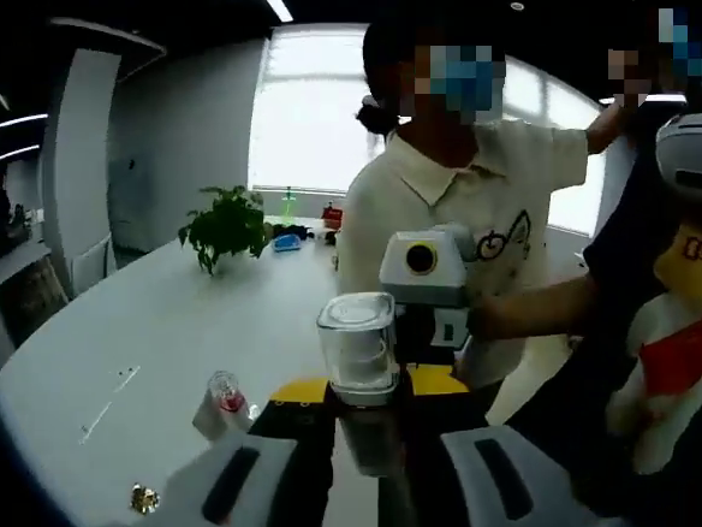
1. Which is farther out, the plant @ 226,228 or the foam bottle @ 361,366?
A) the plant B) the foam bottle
A)
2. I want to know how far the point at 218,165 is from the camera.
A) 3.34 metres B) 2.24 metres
B)
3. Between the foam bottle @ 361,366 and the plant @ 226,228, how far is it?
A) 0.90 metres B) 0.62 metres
A)
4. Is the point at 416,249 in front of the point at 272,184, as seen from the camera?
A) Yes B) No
A)
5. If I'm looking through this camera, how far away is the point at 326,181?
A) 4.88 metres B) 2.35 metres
B)
